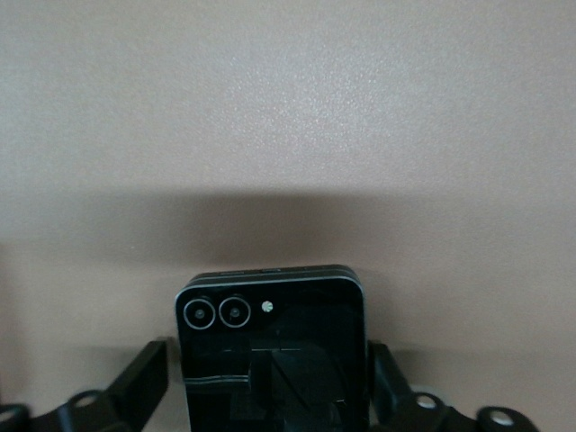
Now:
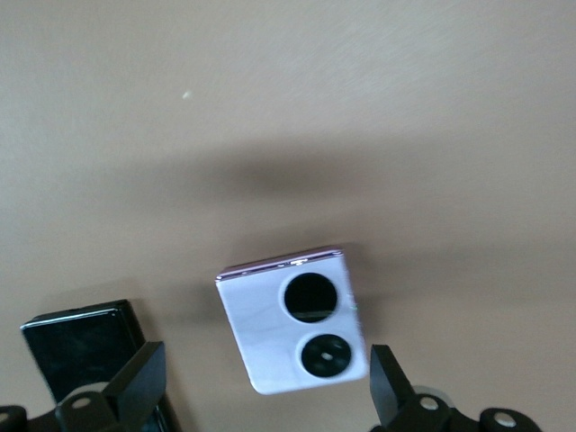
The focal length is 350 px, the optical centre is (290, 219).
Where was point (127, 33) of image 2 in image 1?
out of view
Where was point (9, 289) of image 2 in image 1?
out of view
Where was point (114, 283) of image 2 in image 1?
out of view
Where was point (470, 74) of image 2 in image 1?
[149, 35]
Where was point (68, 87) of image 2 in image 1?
out of view
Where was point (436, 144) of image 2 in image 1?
[103, 122]
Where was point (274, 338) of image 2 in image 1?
out of view
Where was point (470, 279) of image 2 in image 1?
[147, 324]
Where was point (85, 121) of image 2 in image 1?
out of view
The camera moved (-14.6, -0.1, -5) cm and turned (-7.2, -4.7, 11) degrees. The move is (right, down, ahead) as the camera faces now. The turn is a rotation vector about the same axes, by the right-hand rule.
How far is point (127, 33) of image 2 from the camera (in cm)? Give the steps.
Same point in image 1: out of view, so can't triangulate
Depth by eye ≈ 17.8 cm
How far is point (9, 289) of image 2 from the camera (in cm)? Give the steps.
Same point in image 1: out of view, so can't triangulate
Depth by eye ≈ 22.6 cm
